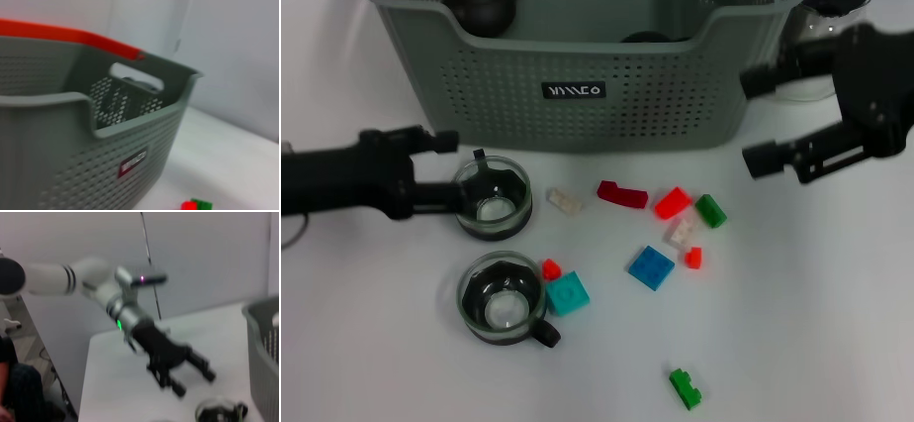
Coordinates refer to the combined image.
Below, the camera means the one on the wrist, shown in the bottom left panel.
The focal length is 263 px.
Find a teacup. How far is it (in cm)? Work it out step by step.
Position in the image: (220, 411)
Edge pixels: (195, 409), (247, 409)
Apparent size = 247 - 195 = 52 px
True size ≈ 8.9 cm
Distance = focal length · true size / apparent size = 263 · 8.9 / 52 = 45.0 cm
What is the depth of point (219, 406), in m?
0.460
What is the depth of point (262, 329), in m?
0.478
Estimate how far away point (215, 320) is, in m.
0.772
